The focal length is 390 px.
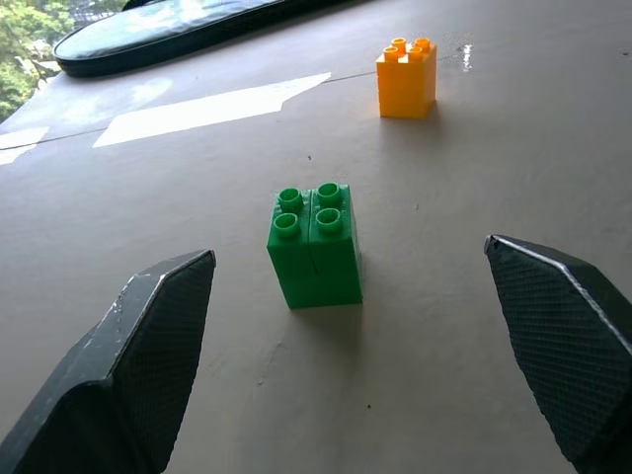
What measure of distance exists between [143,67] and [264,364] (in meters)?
0.494

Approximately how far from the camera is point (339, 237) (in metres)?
0.136

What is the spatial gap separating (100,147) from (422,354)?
0.326 m

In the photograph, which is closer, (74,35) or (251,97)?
(251,97)

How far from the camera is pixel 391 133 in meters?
0.253

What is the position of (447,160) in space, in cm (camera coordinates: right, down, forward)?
(7.4, -4.5, 21.8)

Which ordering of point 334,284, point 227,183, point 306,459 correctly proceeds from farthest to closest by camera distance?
point 227,183 > point 334,284 > point 306,459

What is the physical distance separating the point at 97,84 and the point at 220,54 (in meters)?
0.165

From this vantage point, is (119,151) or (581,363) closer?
(581,363)

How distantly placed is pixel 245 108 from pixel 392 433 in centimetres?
28.5

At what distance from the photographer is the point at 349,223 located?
0.459 feet

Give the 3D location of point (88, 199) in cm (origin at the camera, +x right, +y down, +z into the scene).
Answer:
(-16.1, -2.8, 27.1)

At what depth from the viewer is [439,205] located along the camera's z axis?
18.9cm

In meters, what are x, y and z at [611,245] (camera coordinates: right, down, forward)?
(0.116, 0.002, 0.150)

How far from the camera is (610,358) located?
0.060 m

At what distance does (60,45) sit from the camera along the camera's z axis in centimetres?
57.0

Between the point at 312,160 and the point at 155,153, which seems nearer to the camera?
the point at 312,160

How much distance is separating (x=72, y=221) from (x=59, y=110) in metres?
0.269

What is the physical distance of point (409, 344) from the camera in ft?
0.457

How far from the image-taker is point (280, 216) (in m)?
0.144

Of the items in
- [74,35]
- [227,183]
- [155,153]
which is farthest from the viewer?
[74,35]

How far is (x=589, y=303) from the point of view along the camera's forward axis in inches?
2.57

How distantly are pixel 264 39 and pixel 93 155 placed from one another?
0.260m
